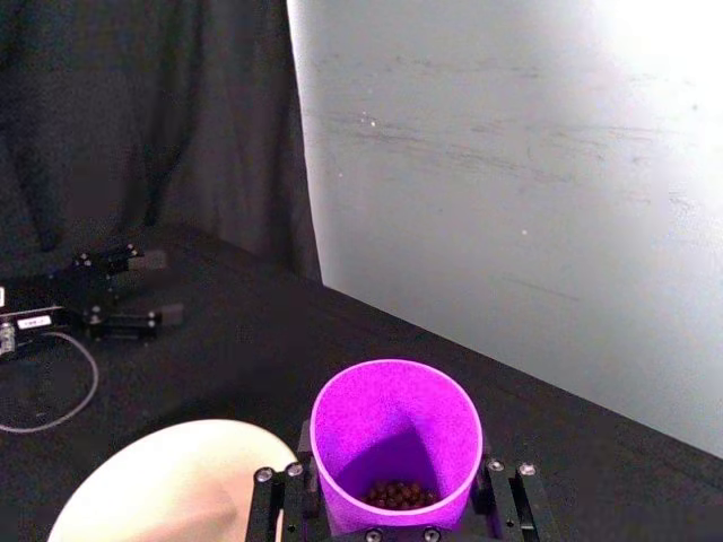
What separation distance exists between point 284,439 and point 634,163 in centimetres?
55.9

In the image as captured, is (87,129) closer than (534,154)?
No

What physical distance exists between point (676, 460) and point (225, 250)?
650 mm

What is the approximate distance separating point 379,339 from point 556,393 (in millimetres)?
195

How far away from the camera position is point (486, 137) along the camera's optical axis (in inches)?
27.85

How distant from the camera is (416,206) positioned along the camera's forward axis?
83.9 centimetres

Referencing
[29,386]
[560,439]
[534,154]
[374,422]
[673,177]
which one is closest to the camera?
[374,422]

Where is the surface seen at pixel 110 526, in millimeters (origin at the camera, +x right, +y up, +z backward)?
(-149, -152, -262)

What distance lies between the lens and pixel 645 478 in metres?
0.350

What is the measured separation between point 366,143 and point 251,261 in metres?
0.340

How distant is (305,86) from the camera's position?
920mm

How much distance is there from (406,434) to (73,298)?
334 millimetres

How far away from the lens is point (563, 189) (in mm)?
658

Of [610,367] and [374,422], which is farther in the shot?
[610,367]

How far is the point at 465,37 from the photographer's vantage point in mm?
680

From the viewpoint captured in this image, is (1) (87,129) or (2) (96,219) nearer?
(1) (87,129)

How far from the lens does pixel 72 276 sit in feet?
1.275

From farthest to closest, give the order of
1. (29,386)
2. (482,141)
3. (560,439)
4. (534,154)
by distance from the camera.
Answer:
1. (482,141)
2. (534,154)
3. (29,386)
4. (560,439)

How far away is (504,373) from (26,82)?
0.831 m

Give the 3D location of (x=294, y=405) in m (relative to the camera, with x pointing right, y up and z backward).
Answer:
(-0.064, -0.130, -0.429)

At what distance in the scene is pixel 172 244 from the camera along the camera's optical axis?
0.769 m

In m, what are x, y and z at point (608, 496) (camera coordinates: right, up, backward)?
(0.190, -0.172, -0.338)

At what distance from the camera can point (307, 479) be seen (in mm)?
137
